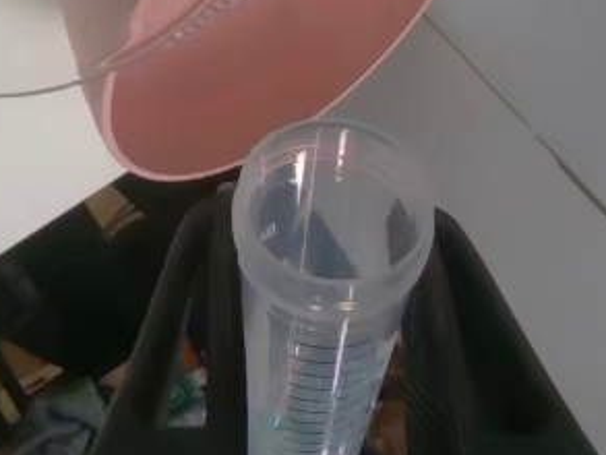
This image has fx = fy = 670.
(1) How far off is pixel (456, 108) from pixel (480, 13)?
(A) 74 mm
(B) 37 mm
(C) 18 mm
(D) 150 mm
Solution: (A)
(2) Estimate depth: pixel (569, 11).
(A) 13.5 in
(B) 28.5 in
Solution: (A)
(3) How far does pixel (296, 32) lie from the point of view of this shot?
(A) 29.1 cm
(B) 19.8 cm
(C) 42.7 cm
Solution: (A)
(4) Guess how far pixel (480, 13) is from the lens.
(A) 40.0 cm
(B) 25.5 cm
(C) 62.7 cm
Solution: (A)
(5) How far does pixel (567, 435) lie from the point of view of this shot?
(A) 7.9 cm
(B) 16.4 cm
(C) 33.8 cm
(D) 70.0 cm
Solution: (A)
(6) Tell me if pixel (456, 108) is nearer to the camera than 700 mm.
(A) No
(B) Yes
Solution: (B)
